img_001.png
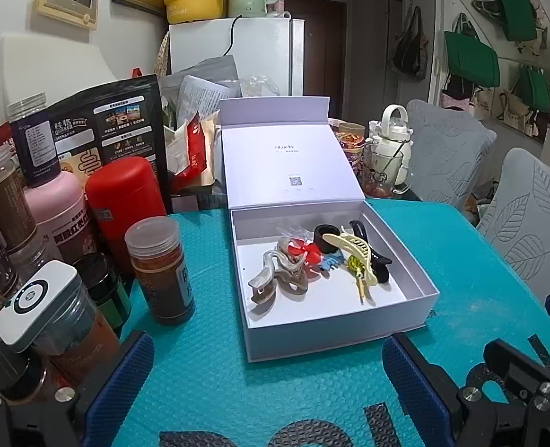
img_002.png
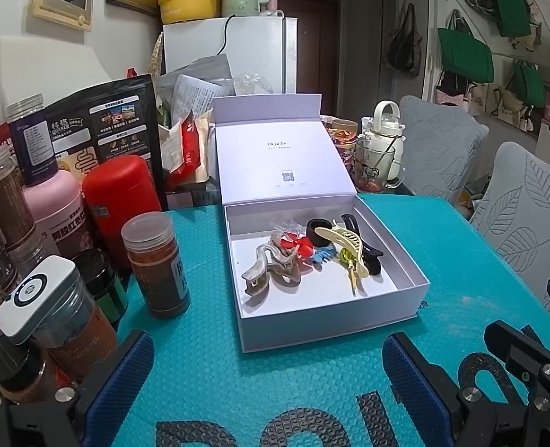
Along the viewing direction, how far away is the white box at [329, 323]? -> About 29.0 cm.
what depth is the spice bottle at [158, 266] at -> About 28.2 cm.
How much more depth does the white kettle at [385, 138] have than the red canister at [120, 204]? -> About 28.6 cm.
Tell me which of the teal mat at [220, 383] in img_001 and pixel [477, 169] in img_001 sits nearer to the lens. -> The teal mat at [220, 383] in img_001.
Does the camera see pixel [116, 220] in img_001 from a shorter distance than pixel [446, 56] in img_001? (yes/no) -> Yes.
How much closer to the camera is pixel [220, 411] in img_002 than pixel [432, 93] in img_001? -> 143.8 cm.
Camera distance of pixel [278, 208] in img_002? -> About 45.9 cm.
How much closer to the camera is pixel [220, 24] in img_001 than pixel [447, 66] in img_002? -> 59.7 cm.
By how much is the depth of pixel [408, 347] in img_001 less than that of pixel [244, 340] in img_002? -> 18.5 cm.
